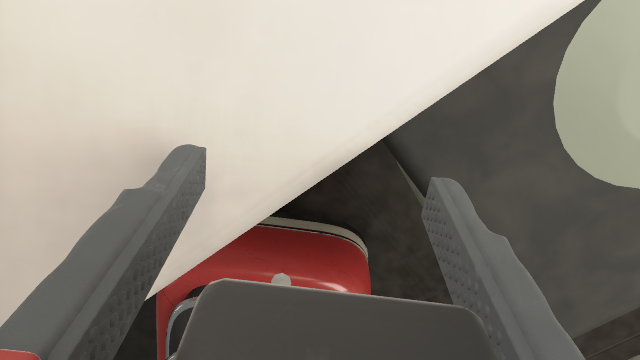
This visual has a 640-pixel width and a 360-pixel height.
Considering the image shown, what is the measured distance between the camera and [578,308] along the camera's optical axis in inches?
17.53

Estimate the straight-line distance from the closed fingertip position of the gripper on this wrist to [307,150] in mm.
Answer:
30

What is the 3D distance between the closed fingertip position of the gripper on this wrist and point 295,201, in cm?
90.3

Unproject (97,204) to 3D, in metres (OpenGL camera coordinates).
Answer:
(-0.101, -0.011, -0.208)

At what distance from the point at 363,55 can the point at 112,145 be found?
0.112 m

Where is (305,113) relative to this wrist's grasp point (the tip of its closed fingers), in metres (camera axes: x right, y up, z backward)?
(-0.005, 0.028, -0.020)

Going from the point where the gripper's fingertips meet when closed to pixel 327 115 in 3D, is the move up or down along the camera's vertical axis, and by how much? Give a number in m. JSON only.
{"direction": "up", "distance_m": 0.027}

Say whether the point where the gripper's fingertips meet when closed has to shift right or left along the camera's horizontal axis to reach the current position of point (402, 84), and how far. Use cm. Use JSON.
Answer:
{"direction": "right", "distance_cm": 3.4}

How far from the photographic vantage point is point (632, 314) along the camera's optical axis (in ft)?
3.931

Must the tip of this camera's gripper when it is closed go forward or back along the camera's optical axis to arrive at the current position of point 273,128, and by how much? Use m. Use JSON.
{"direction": "forward", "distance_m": 0.023}

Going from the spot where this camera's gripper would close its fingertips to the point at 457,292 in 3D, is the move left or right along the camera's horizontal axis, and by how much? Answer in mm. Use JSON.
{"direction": "right", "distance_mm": 39}

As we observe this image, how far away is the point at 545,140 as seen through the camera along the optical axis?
1.219 feet

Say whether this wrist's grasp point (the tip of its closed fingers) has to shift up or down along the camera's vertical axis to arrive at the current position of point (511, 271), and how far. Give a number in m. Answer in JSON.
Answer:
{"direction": "down", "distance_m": 0.022}

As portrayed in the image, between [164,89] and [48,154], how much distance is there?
62 mm

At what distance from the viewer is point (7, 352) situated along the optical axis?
71mm

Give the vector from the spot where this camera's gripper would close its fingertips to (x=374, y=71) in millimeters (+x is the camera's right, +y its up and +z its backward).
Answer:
(23, 44, -12)

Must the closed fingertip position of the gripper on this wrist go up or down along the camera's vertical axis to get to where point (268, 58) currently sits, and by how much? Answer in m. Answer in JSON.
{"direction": "up", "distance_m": 0.048}

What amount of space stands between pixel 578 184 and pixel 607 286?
11.9cm

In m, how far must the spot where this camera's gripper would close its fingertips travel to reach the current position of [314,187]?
0.883

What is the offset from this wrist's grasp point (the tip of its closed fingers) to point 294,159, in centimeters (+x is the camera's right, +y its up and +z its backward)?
(-1.0, 1.0, -2.9)
